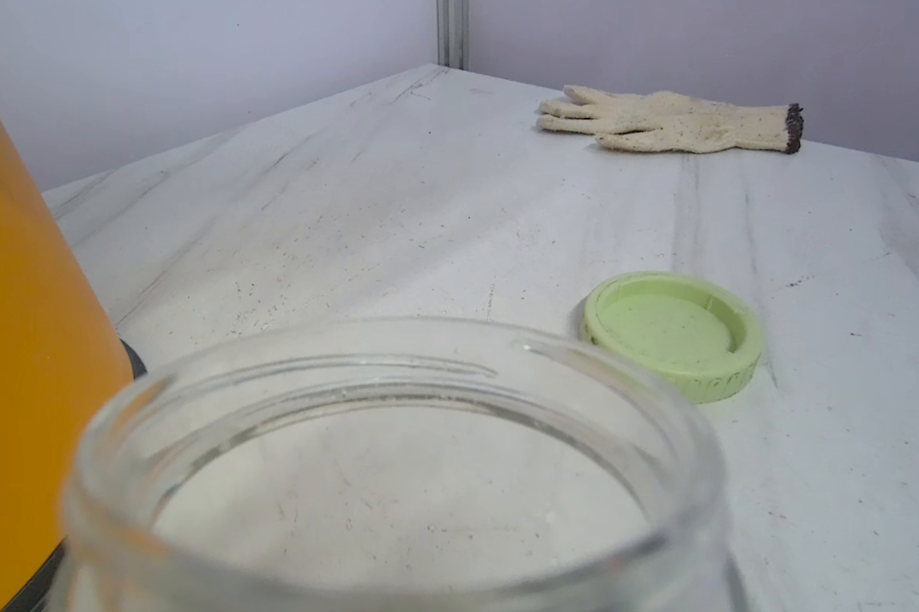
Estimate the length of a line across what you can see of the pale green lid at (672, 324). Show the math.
Actual span ≈ 7.9 cm
Opposite edges: (603, 283), (753, 371)
Span in the image = sqrt((753 - 603)^2 + (371 - 283)^2) = 174 px
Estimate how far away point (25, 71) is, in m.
0.430
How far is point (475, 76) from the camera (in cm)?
62.8
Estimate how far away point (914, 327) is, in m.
0.253
